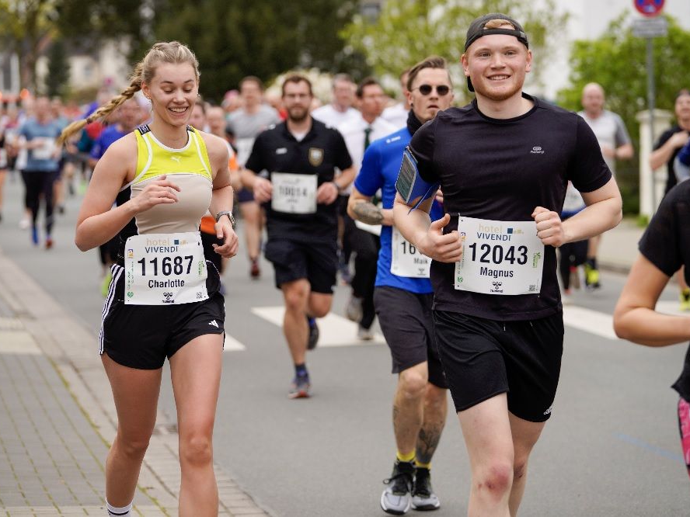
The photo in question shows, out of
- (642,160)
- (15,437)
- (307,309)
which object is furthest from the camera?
(642,160)

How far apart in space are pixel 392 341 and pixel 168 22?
4048 centimetres

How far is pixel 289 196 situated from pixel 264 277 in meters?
7.01

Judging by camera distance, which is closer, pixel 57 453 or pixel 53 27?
pixel 57 453

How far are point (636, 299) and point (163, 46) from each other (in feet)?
7.20

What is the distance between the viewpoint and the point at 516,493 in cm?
469

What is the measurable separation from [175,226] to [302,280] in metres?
3.94

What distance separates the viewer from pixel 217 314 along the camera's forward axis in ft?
16.0

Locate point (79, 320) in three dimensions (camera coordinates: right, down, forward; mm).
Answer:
(-2505, 583, 12375)

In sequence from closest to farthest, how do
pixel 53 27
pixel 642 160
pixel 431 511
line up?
1. pixel 431 511
2. pixel 642 160
3. pixel 53 27

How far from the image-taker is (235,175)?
1214 cm

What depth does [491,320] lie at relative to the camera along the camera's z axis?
4.47 meters

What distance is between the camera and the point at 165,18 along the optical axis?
4692 cm

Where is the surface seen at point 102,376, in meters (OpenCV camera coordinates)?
(-1.74, 0.85, 9.40)

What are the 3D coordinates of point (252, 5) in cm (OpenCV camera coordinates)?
(-325, -896, 4630)

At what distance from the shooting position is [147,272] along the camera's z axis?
480cm

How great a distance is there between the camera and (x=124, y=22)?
171 feet

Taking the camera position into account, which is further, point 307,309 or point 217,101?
point 217,101

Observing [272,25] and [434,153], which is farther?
[272,25]

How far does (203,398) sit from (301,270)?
13.9 feet

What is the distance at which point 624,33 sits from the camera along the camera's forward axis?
2328 cm

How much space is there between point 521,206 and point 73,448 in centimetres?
351

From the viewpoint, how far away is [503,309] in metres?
4.47
